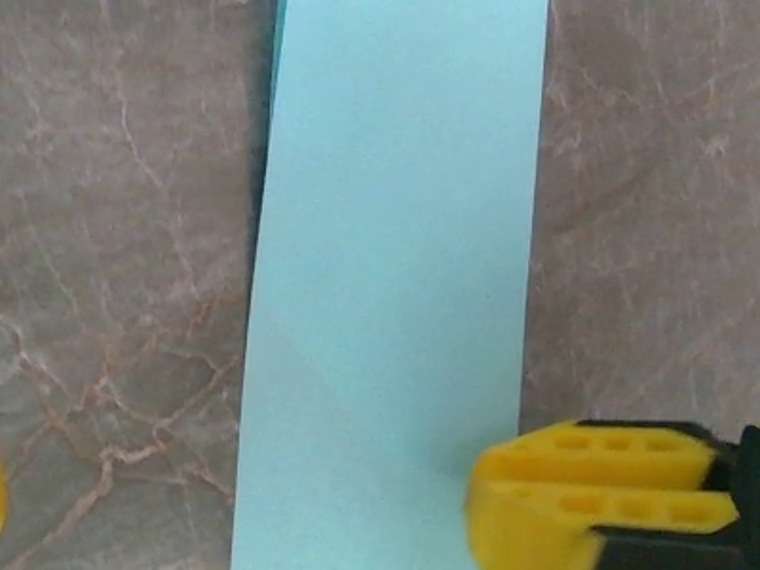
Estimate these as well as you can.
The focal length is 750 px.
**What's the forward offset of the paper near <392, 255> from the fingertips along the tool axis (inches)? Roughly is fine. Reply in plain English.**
Still 4 inches.

